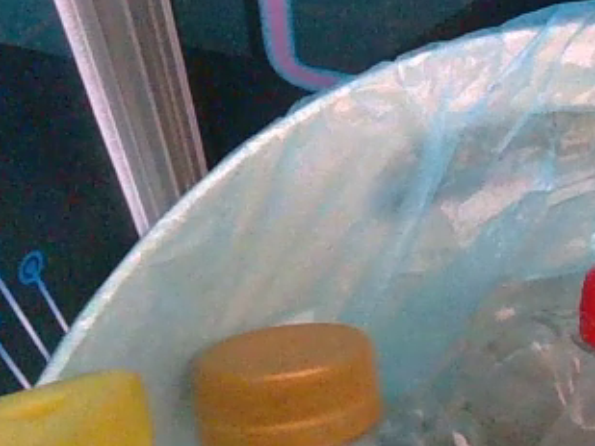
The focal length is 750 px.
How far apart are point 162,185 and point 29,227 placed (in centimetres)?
9.5

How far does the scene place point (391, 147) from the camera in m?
0.187

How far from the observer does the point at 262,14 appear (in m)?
0.384

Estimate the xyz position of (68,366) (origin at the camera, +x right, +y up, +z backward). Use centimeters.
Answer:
(-3.7, -2.3, -13.4)

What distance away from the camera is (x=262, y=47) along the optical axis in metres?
0.401

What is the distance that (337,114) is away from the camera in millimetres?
174

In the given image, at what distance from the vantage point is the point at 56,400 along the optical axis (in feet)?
0.290

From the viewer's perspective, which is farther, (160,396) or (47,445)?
(160,396)

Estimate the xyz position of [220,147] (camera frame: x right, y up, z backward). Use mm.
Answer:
(-47, 48, -478)

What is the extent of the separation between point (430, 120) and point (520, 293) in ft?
0.231

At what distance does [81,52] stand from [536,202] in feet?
0.870

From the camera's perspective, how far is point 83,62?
0.396 m

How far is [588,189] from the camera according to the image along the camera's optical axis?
214mm

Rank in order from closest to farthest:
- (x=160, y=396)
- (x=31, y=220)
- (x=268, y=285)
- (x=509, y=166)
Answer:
1. (x=160, y=396)
2. (x=268, y=285)
3. (x=509, y=166)
4. (x=31, y=220)

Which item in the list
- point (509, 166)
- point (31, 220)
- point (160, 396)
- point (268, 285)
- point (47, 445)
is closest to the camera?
point (47, 445)

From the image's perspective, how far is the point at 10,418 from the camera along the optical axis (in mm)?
85

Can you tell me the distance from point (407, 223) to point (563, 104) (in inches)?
2.13

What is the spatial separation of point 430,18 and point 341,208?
0.195 meters

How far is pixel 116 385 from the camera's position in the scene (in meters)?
0.092

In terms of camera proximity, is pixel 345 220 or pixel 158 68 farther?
pixel 158 68

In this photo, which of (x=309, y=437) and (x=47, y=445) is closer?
(x=47, y=445)

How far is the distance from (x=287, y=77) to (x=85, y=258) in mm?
157

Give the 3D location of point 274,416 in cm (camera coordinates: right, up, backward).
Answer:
(-0.4, -3.7, -15.3)
